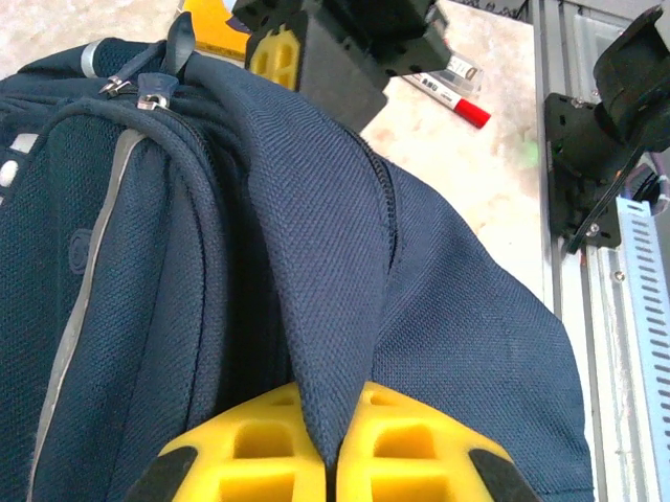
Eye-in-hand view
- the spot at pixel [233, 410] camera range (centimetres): 8
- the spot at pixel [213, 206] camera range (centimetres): 8
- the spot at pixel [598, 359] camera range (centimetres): 35
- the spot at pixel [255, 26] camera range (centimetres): 21
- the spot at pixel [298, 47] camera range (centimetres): 17
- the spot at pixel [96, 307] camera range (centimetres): 9
